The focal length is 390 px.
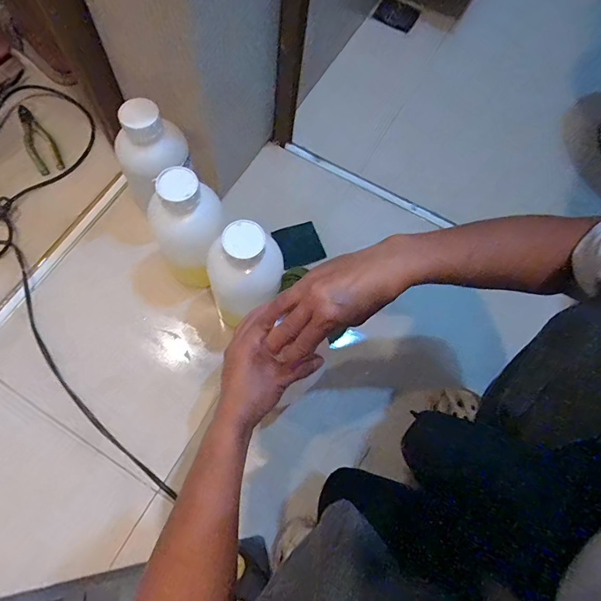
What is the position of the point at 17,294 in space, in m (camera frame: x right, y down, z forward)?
(-0.461, -0.011, 0.609)

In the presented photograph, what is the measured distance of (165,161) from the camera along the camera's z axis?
49.6 cm

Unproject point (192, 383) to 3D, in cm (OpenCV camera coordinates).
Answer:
(-16.8, 12.5, 59.9)

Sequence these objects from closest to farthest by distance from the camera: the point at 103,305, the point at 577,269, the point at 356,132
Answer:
the point at 577,269
the point at 103,305
the point at 356,132

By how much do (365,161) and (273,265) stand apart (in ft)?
1.814

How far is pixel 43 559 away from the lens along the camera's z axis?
1.626 ft

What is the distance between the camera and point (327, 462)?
0.562 meters

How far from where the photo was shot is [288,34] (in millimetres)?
558

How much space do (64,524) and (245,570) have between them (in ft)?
0.796

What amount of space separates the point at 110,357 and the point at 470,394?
0.532m

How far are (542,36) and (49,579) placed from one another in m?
0.838

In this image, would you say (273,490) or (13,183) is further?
(13,183)

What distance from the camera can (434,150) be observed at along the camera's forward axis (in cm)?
77.9

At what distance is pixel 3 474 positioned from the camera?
1.669 feet

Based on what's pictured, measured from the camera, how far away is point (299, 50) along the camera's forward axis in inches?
23.26

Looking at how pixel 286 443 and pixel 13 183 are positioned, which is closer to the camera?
pixel 286 443

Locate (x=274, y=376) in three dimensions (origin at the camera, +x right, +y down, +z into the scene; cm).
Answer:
(-2.7, 7.3, 38.5)

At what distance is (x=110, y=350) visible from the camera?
0.588m

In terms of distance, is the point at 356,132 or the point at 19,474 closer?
the point at 19,474

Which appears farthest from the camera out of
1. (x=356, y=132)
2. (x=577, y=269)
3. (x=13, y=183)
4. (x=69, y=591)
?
(x=356, y=132)

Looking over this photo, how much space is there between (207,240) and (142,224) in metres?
0.178

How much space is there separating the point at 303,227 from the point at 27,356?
47.7 cm

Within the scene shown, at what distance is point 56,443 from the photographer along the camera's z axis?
532 millimetres
